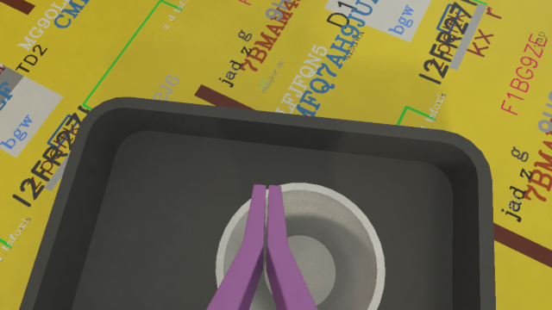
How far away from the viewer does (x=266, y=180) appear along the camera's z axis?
0.801 feet

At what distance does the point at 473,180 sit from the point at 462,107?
2.72 inches

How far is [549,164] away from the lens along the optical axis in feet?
0.786

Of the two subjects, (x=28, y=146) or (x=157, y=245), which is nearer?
(x=157, y=245)

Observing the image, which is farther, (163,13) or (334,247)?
(163,13)

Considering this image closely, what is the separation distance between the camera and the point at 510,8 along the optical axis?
0.908 feet

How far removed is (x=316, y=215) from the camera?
0.621 ft

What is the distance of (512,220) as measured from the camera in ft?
0.756

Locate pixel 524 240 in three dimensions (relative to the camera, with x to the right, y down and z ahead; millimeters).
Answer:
(144, 50, 226)

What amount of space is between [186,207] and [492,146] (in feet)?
0.638

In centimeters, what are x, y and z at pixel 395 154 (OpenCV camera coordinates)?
(7.2, 0.0, 23.6)

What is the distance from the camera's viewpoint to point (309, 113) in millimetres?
260

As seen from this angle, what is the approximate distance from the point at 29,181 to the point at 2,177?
0.020m

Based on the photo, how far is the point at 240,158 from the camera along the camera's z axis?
0.250 meters

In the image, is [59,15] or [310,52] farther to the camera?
[59,15]

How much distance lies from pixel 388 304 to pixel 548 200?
11.6 cm

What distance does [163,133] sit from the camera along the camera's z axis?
0.849 feet

